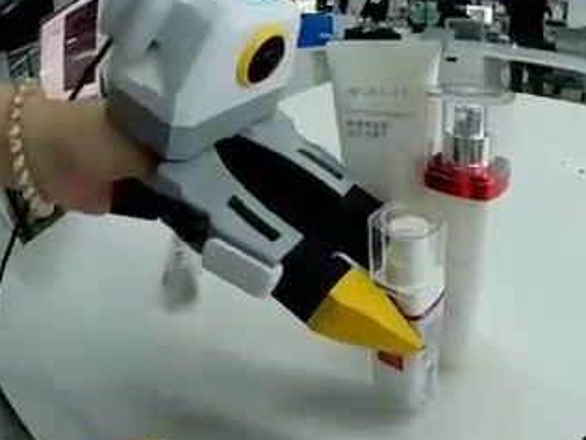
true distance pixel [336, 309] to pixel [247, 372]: 0.133 metres
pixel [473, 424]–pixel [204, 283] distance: 0.255 metres
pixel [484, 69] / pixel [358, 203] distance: 2.403 metres
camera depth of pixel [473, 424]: 0.182 metres
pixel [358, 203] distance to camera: 0.195 metres
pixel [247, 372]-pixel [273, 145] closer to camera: pixel [273, 145]
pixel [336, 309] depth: 0.148 metres
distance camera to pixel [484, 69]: 2.103 metres
